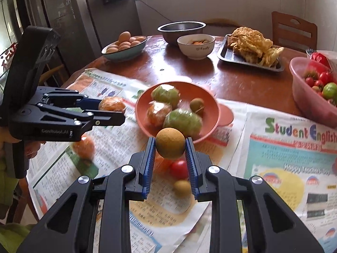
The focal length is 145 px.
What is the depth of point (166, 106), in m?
0.235
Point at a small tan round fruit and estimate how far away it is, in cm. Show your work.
Pixel: (170, 143)
Edges: (170, 127), (170, 159)
Size in the image = 159 - 127 = 32 px
Real size: about 2.7 cm
Depth = focal length * real size / size in the image = 145 * 2.7 / 32 = 12.2 cm
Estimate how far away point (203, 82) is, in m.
0.329
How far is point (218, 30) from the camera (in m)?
1.060
